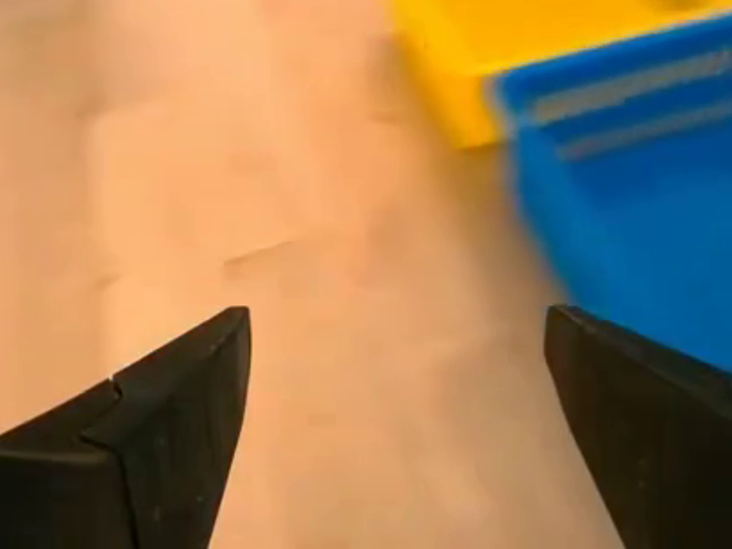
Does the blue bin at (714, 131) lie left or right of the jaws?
right
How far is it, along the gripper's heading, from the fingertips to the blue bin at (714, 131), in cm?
14.5 cm
